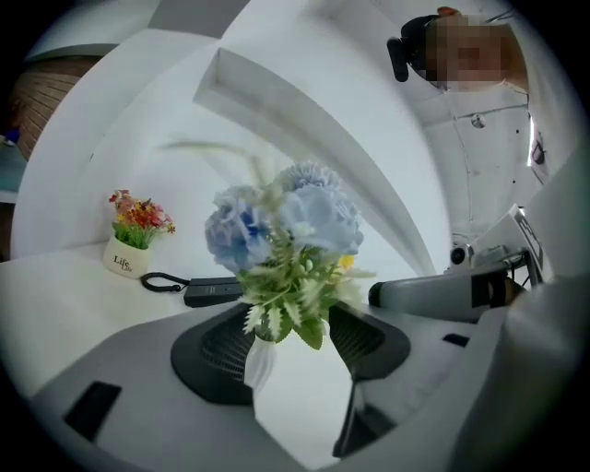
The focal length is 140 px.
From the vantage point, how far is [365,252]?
2.458 ft

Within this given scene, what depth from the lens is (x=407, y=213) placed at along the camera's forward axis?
72.2 cm

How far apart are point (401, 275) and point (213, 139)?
5.121 feet

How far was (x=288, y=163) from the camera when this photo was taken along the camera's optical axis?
0.515m

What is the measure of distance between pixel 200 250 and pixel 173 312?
201 millimetres

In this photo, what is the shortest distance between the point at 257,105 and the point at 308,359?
87.8 cm

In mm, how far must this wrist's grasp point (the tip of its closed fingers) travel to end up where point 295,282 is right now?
35

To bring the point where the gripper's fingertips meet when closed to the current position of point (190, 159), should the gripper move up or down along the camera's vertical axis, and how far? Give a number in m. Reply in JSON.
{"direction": "up", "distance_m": 0.290}

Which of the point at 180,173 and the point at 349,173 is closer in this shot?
the point at 180,173

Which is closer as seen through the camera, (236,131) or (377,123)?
(236,131)

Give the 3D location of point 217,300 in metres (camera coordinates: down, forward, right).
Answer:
(0.166, 0.302, -0.191)

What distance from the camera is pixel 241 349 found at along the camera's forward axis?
6.9 cm

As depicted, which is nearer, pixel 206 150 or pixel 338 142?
pixel 206 150

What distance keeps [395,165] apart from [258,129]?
2.280 ft

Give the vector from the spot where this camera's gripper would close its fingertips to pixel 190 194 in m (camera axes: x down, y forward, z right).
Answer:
(-0.173, 0.254, -0.327)

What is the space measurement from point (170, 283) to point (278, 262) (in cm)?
42.5

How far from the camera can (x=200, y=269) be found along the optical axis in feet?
1.245

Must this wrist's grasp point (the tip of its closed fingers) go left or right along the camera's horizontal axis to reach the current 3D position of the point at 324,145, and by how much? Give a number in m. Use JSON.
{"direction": "right", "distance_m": 0.131}

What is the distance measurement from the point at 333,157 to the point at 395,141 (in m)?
0.432

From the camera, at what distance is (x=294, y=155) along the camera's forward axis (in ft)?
1.727

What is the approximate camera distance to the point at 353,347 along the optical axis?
6.1 centimetres

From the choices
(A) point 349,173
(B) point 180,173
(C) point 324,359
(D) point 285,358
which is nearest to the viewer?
(D) point 285,358

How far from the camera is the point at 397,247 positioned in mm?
963

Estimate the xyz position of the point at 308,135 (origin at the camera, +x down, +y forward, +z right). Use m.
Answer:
(-0.441, 0.545, 0.065)

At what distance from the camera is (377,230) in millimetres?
803

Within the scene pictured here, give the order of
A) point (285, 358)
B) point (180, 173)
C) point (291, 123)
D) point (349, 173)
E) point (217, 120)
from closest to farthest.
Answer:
1. point (285, 358)
2. point (180, 173)
3. point (217, 120)
4. point (291, 123)
5. point (349, 173)

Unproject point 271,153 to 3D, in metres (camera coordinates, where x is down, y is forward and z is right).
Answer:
(-0.304, 0.481, -0.084)
